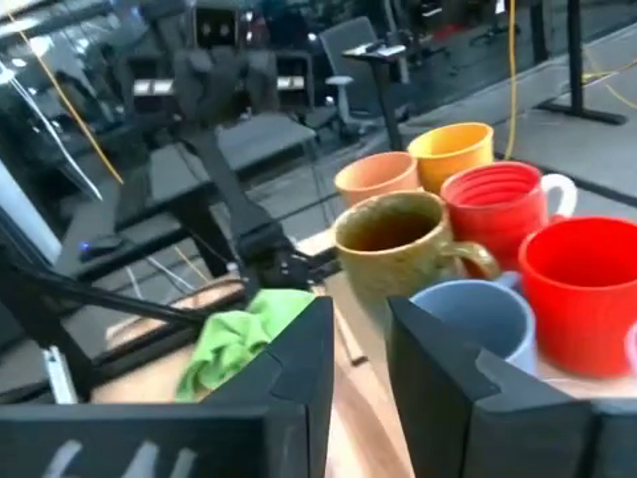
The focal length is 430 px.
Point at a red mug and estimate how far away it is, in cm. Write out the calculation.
Location: (593, 260)
Edges: (594, 217), (594, 376)
Span in pixels = 376 − 217 = 159 px
Physical span ≈ 11.6 cm
Depth = focal length × physical span / span in pixels = 430 × 11.6 / 159 = 31.4 cm
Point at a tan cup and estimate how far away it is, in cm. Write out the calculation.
Location: (454, 148)
Edges: (419, 169), (492, 132)
Span in pixels = √((492 − 419)² + (169 − 132)²) = 82 px
Physical span ≈ 8.7 cm
Depth = focal length × physical span / span in pixels = 430 × 8.7 / 82 = 45.6 cm
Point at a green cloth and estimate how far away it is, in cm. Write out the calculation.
Location: (239, 331)
Edges: (177, 390), (280, 289)
Span in pixels = √((280 − 177)² + (390 − 289)²) = 144 px
Physical span ≈ 23.4 cm
Depth = focal length × physical span / span in pixels = 430 × 23.4 / 144 = 69.9 cm
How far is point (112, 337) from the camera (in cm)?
89.3
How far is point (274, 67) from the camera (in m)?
0.455
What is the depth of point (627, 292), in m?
0.265
